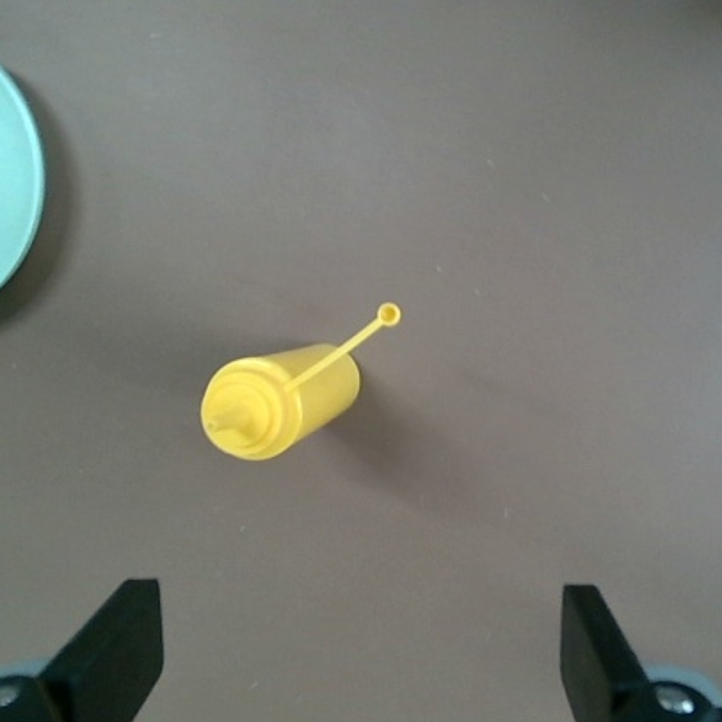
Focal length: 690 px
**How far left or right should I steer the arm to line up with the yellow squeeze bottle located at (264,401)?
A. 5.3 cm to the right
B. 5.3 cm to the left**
B

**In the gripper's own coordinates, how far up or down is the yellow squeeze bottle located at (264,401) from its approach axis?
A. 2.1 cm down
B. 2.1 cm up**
B

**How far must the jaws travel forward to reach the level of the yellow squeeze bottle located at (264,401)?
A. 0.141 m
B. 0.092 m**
A

